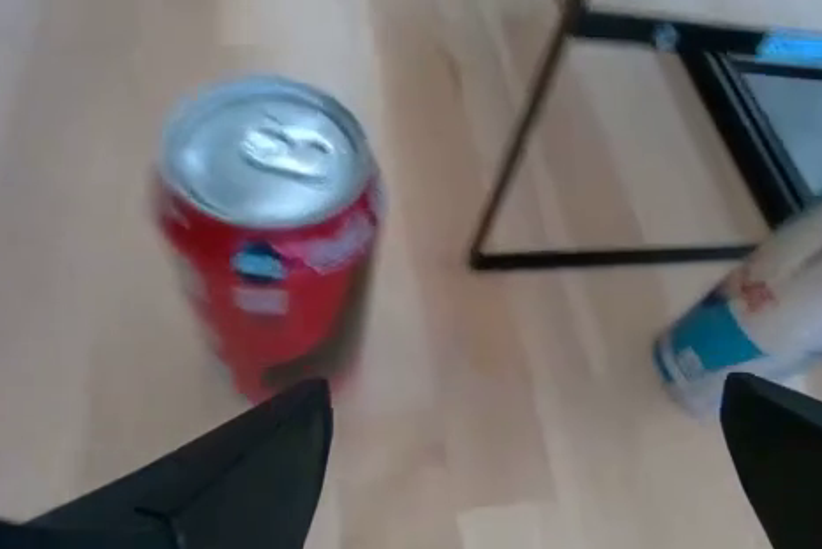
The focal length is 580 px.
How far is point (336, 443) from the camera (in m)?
0.239
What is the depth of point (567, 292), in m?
0.309
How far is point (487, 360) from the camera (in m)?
0.276
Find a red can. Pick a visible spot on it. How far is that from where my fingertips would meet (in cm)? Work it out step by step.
Where the fingertips would meet: at (530, 413), depth ≈ 10.9 cm
Red can: at (267, 200), depth ≈ 14.3 cm
Forward = object depth - fingertip depth = 14.3 - 10.9 = 3.4 cm
Right of the fingertips ≈ -6.2 cm
Down from the fingertips ≈ -4.7 cm
Straight-line distance = √(forward² + right² + down²) = √(3.4² + (-6.2)² + (-4.7)²) = 8.5 cm
